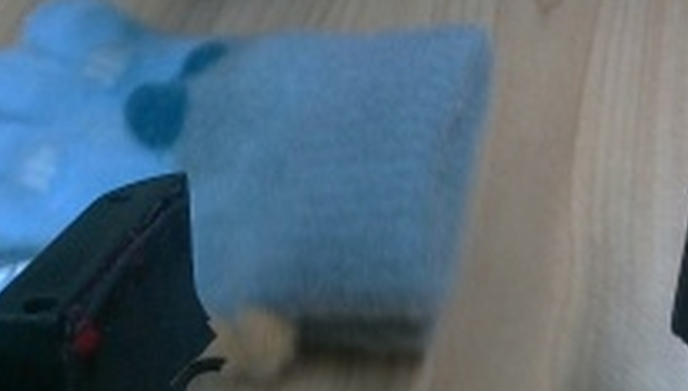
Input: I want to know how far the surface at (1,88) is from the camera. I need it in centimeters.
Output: 17.4 centimeters
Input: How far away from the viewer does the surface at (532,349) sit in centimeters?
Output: 13.3 centimeters
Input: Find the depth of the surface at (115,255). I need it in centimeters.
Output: 7.8 centimeters
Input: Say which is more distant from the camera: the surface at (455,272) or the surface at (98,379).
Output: The surface at (455,272)
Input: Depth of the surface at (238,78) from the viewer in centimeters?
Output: 15.4 centimeters
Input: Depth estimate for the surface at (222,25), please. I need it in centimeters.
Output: 19.9 centimeters
